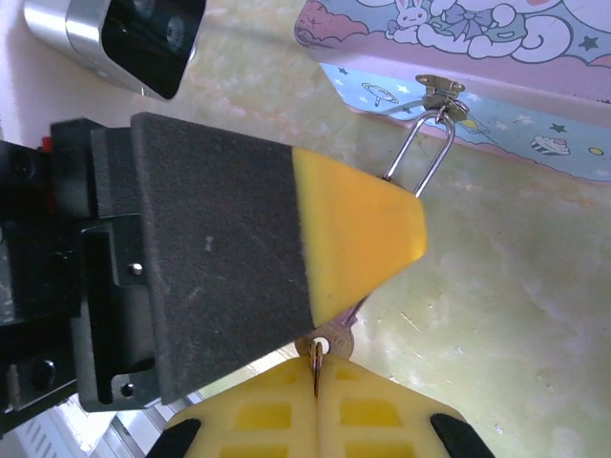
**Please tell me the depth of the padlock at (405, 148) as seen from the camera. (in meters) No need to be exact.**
Close to 0.22 meters.

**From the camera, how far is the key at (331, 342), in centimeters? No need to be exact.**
Depth: 10 centimeters.

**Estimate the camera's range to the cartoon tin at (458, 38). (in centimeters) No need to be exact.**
The cartoon tin at (458, 38) sits about 16 centimeters away.

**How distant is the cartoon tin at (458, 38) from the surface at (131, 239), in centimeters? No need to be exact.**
Around 15 centimeters, point to point.

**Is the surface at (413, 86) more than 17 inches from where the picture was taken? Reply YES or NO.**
NO

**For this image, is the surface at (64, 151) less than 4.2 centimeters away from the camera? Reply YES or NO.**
NO

